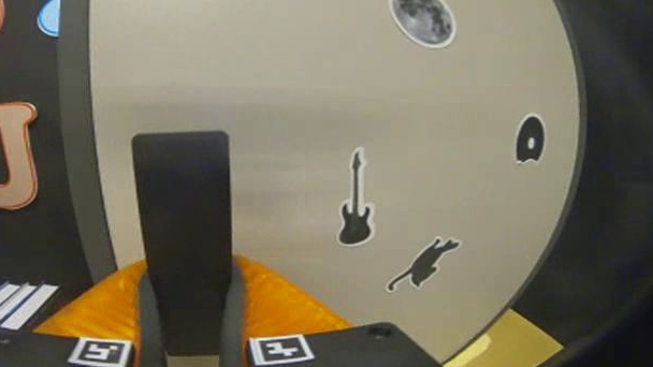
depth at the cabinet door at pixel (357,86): 16.6 cm
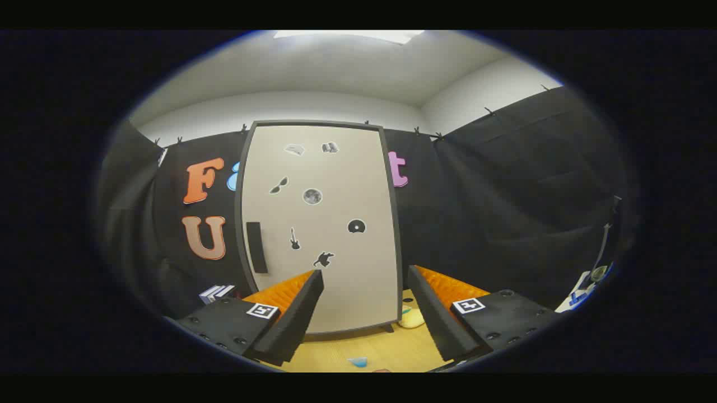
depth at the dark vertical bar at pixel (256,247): 34.0 cm
